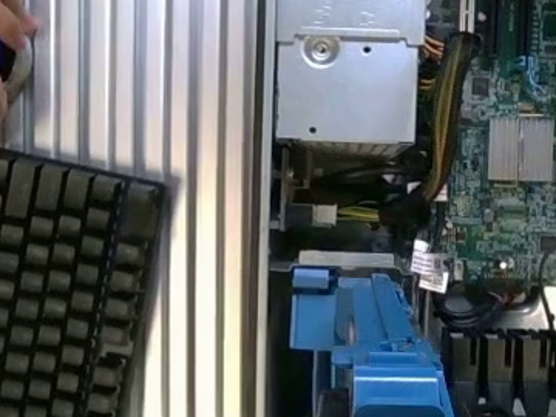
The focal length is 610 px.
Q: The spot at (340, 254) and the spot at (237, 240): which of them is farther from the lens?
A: the spot at (237, 240)
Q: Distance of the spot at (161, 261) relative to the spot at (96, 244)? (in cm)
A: roughly 5.3 centimeters
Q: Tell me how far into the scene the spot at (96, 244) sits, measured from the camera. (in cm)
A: roughly 42.6 centimeters
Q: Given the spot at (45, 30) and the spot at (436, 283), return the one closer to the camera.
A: the spot at (436, 283)
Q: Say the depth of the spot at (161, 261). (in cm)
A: roughly 46.2 centimeters
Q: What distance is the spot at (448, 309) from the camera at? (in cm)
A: roughly 41.1 centimeters
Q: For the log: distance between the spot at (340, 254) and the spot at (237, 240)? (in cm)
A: roughly 18.1 centimeters
